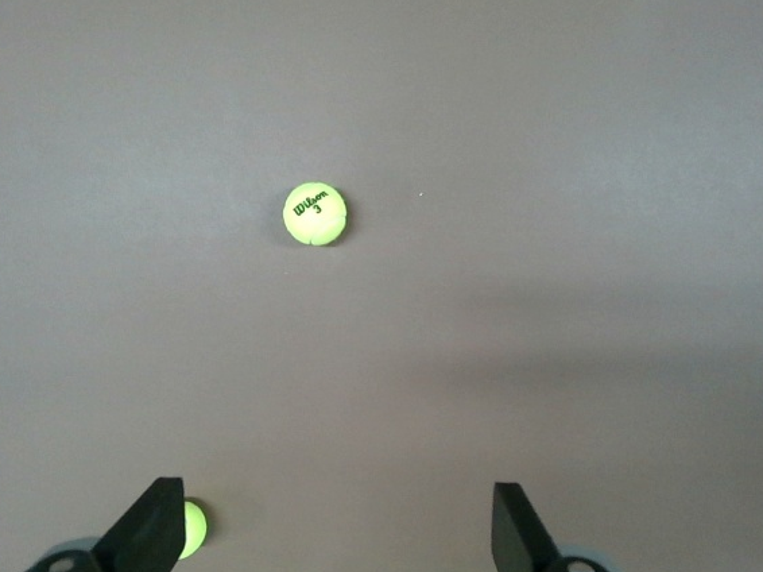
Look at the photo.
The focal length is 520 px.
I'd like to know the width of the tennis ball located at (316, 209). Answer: About 0.066 m.
